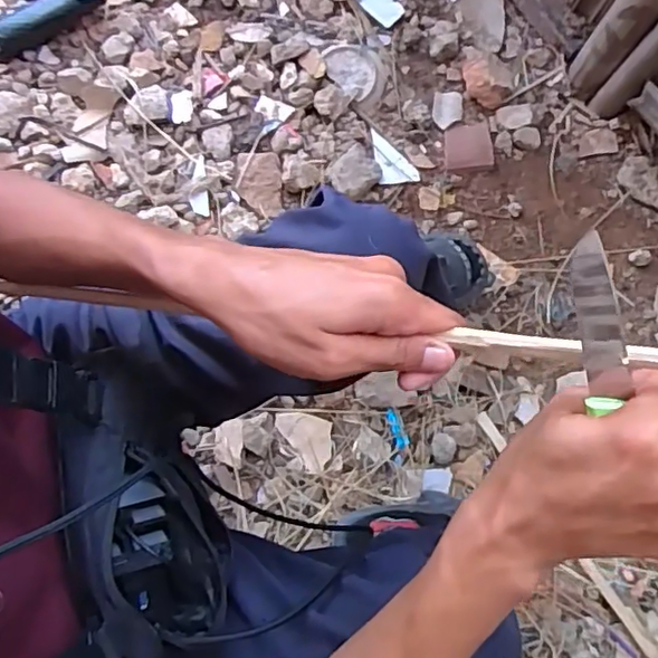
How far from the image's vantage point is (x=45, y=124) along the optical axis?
3.661ft

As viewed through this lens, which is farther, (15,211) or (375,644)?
(15,211)

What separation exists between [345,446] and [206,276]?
730 mm

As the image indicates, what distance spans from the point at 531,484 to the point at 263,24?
1094 millimetres

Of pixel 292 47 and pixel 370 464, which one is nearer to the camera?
pixel 370 464

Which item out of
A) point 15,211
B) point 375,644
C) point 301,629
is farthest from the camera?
point 301,629

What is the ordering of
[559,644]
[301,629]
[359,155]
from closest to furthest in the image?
[301,629] → [559,644] → [359,155]

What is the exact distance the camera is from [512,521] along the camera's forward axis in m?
0.335

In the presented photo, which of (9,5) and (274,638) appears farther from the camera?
(9,5)

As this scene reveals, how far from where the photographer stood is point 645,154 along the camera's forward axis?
115.9cm

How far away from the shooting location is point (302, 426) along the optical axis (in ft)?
3.387

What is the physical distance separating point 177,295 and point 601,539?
0.250 m

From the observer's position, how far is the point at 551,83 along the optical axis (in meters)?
1.192

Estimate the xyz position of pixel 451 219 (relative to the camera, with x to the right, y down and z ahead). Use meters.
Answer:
(0.215, -0.191, 1.122)

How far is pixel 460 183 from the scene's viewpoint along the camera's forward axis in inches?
44.77

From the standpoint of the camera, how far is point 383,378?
103.0 cm

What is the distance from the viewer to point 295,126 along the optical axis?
1.134m

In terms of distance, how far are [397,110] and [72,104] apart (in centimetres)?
57.4

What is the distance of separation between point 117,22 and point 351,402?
31.74 inches

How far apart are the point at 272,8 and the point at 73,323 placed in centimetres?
85.4

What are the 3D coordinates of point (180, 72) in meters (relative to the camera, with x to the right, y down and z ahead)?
(-0.268, -0.462, 1.158)

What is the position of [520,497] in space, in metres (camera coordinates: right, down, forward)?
(0.100, 0.088, 0.333)

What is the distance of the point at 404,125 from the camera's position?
3.785 ft
